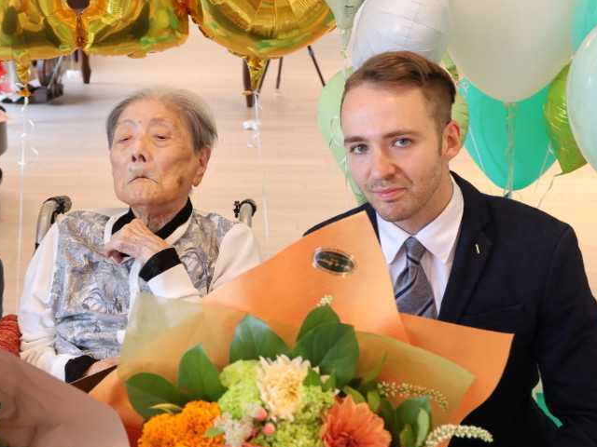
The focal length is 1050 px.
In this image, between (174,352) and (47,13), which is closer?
(174,352)

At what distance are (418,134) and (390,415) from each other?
511mm

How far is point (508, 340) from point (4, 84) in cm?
586

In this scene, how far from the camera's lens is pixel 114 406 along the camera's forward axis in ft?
3.73

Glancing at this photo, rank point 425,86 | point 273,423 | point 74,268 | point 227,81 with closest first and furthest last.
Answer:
point 273,423
point 425,86
point 74,268
point 227,81

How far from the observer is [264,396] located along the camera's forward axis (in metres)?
1.00

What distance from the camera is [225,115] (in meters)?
6.75

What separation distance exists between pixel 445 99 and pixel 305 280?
48 cm

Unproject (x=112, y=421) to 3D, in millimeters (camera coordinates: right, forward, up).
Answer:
(-181, 1015, -191)

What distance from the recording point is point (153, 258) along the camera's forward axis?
66.2 inches

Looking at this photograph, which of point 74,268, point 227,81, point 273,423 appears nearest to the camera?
point 273,423

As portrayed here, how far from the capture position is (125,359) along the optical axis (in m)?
1.09

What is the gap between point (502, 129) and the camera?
2.26 m

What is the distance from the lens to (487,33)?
5.88ft

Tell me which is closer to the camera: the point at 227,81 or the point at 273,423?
the point at 273,423

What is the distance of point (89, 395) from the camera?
3.38 ft

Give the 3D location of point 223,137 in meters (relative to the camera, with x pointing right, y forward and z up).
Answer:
(-0.45, 6.16, 0.51)

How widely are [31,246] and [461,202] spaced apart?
328 centimetres

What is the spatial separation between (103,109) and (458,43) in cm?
543

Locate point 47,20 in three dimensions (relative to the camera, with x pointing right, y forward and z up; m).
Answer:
(-0.44, 1.81, 0.36)

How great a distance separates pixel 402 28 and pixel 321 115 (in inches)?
18.9

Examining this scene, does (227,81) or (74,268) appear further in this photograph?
(227,81)

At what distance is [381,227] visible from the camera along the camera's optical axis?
64.8 inches
